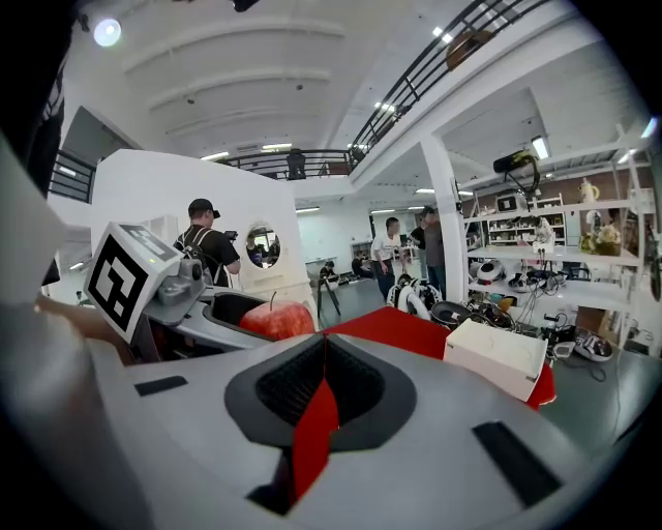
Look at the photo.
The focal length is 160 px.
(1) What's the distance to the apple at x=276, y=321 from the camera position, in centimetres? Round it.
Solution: ~14 centimetres
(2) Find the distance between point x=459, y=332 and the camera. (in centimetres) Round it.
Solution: ~33 centimetres
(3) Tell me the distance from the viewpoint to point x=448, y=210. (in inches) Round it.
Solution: ~65 inches
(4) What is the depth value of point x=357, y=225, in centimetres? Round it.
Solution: ~507 centimetres
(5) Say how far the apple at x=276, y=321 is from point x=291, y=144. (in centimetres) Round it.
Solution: ~758 centimetres
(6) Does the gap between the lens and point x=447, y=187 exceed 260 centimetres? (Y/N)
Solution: N
